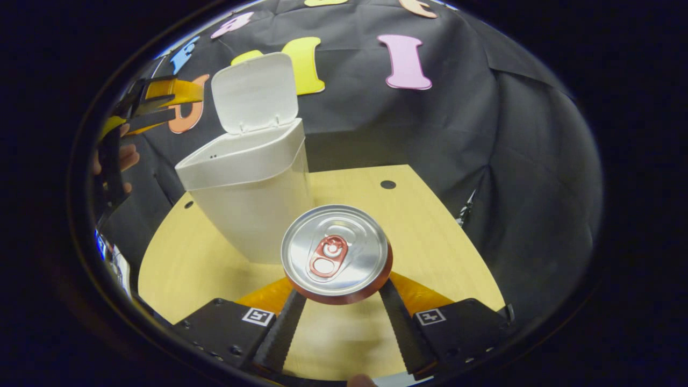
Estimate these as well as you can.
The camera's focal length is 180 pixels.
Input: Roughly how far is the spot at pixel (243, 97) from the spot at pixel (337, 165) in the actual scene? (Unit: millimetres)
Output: 452 millimetres.
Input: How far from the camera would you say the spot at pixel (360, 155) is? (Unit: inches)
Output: 24.4 inches.
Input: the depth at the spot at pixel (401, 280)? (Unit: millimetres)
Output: 117 millimetres.
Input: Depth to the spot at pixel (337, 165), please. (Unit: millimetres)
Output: 645 millimetres.
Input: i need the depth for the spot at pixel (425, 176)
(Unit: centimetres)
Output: 68.2 centimetres.
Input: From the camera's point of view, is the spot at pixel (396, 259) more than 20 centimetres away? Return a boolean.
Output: True
